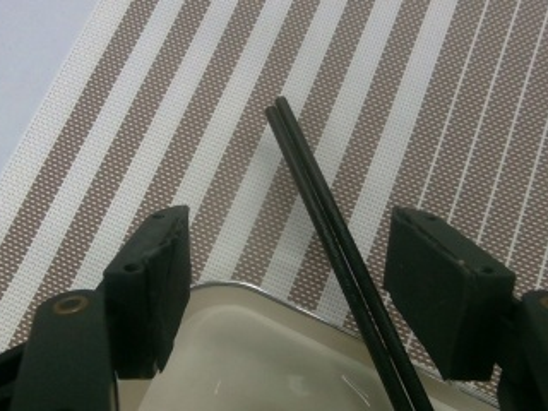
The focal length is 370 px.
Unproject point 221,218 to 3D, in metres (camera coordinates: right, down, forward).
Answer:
(-0.021, 0.005, 0.147)

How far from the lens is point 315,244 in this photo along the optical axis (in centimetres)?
14.6

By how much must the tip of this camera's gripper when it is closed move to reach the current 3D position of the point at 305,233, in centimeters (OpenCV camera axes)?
(0.9, 0.4, 3.4)

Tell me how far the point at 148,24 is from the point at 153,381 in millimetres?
148

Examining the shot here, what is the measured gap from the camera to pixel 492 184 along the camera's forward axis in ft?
0.501

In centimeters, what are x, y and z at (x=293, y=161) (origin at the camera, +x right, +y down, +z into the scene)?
(0.7, -1.6, 14.1)

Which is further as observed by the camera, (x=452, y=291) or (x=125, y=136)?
(x=125, y=136)

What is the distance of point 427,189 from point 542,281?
0.179ft

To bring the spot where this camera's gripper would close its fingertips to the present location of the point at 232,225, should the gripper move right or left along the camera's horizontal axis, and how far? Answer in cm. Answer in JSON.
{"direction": "left", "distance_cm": 2.0}

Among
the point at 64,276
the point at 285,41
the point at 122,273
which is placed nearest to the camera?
the point at 122,273

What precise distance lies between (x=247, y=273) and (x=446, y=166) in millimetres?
90

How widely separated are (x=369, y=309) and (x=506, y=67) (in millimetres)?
127

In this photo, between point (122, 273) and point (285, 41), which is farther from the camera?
point (285, 41)

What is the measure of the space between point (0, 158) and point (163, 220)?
111 mm

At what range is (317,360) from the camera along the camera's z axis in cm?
13.6

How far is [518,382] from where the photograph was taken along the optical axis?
0.066 meters

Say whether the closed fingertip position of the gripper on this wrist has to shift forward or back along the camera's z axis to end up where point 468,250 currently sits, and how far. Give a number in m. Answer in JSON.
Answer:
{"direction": "back", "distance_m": 0.037}

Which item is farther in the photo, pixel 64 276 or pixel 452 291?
pixel 64 276

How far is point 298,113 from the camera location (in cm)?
15.6

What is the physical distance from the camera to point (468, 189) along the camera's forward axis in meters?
0.152

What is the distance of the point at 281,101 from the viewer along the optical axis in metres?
0.145

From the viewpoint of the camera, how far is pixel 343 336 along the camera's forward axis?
0.429 feet

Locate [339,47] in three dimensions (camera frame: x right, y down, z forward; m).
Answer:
(0.028, -0.069, 0.163)

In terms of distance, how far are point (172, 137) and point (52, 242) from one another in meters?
0.064

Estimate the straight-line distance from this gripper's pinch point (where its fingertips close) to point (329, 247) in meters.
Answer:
0.017

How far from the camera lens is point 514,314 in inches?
2.74

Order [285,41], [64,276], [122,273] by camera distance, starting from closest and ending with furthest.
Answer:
[122,273] < [64,276] < [285,41]
